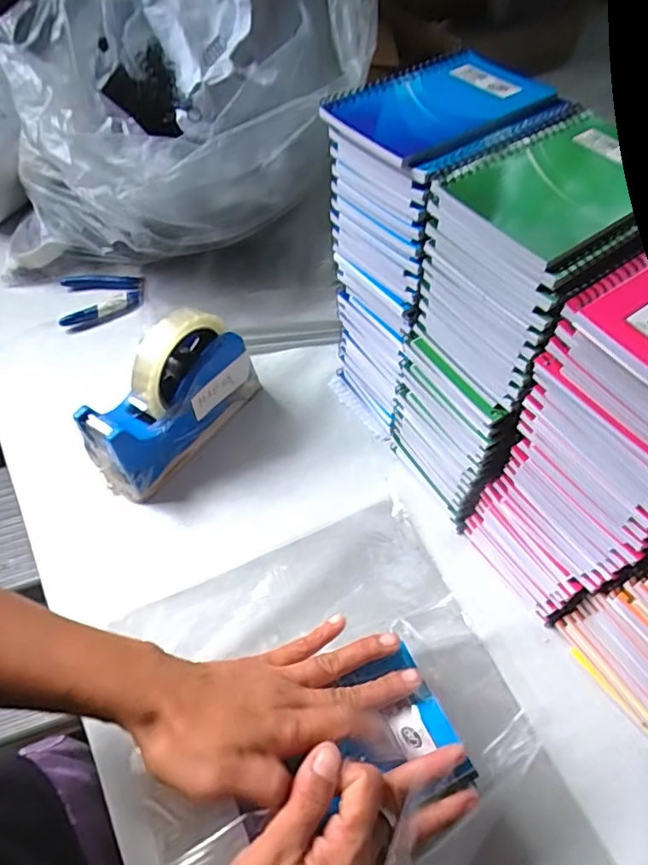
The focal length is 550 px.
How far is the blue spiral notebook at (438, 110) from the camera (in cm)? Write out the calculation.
Opposite edges: (321, 116), (555, 93)
Real size ≈ 14.9 cm
Size in the image = √((555 − 321)² + (116 − 93)²) = 235 px
Depth = focal length × real size / size in the image = 550 × 14.9 / 235 = 34.9 cm
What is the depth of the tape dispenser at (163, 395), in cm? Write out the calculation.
Opposite edges: (96, 467), (234, 332)
Real size ≈ 16.5 cm
Size in the image = √((234 − 96)² + (467 − 332)²) = 193 px
Depth = focal length × real size / size in the image = 550 × 16.5 / 193 = 47.0 cm
